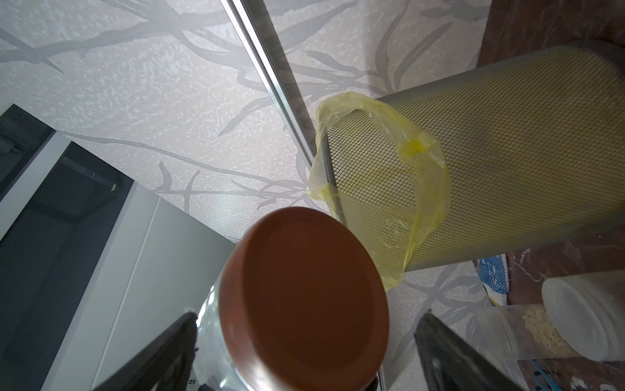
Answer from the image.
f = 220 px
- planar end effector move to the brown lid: Left by 0.001 meters and up by 0.010 meters
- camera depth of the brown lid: 0.090 meters
